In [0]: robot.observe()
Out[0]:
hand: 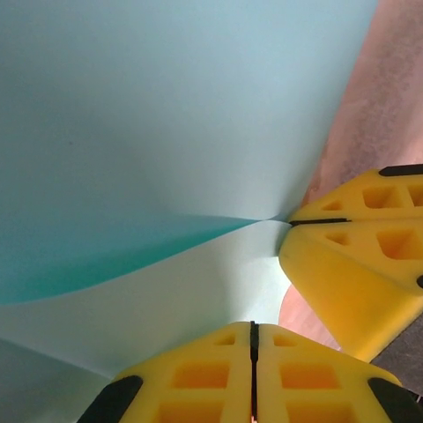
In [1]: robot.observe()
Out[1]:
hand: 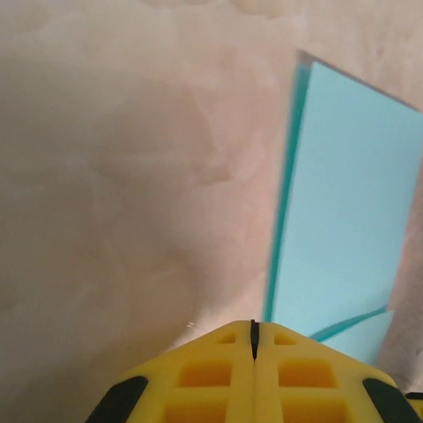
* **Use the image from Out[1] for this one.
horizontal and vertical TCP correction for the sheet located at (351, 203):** 39 millimetres to the right, 14 millimetres up
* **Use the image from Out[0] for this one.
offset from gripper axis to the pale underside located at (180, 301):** 19 millimetres to the left, 15 millimetres up
